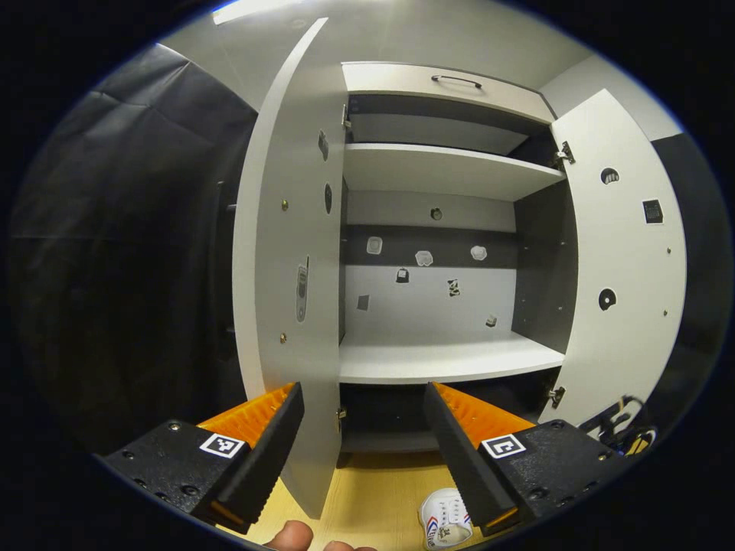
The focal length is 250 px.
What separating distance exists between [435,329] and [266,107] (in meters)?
0.633

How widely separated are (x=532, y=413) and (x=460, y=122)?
862mm

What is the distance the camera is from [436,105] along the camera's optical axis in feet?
1.410

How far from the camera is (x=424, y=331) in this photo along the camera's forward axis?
2.038ft

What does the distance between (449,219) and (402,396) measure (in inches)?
21.97

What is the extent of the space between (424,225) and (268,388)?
578mm

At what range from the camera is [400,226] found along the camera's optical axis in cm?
61.4

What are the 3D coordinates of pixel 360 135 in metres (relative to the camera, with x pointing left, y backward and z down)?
(0.020, -0.604, -0.463)

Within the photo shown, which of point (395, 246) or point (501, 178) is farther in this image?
point (395, 246)

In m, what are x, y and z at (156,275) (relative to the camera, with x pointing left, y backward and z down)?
(0.551, -0.465, -0.001)

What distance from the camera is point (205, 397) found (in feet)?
1.938

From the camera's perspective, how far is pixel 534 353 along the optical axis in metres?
0.416

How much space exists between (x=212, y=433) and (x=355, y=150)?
0.467 meters

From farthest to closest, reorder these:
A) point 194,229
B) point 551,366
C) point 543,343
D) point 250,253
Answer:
point 194,229 > point 543,343 > point 551,366 > point 250,253

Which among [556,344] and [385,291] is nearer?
[556,344]

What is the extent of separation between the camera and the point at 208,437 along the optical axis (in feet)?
0.200

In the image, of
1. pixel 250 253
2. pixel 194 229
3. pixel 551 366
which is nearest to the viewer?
pixel 250 253

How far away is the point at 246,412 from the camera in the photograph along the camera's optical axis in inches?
3.79

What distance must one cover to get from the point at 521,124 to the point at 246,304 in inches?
28.01

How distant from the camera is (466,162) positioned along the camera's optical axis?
16.04 inches

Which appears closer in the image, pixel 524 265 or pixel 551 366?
pixel 551 366

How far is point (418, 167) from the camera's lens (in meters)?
0.454

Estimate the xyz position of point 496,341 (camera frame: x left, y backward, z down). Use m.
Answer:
(-0.324, -0.533, 0.187)
